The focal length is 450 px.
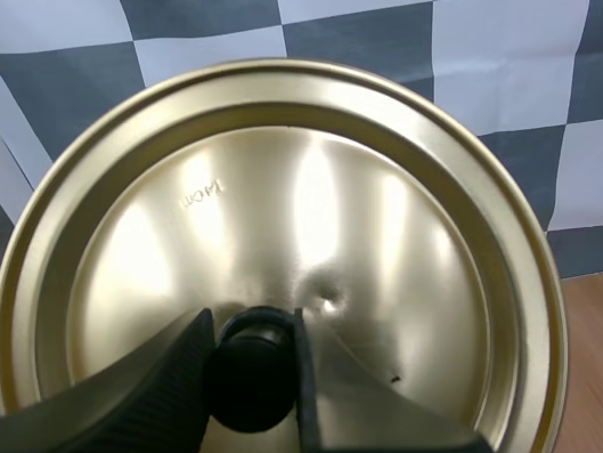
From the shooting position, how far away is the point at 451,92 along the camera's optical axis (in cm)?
49.6

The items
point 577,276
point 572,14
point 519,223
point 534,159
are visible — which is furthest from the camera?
point 577,276

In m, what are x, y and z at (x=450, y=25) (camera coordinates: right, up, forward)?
(0.158, 0.212, 0.459)

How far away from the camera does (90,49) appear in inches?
18.22

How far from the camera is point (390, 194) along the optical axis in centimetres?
15.0

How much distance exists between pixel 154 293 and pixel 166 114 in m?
0.061

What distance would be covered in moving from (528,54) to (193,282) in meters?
0.477

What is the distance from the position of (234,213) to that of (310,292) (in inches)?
1.46

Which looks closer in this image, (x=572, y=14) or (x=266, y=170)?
(x=266, y=170)

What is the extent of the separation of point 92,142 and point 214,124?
4.2 cm

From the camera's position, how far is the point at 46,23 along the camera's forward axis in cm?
44.6

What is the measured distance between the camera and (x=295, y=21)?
45.5 centimetres

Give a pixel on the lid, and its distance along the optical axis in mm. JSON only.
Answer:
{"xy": [273, 250], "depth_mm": 151}

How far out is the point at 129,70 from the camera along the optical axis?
47.7 centimetres

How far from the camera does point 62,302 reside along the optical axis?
15.4cm

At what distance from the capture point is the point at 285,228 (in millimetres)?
150

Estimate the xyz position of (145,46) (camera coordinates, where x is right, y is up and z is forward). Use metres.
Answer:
(-0.166, 0.192, 0.463)

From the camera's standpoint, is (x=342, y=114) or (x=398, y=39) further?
(x=398, y=39)
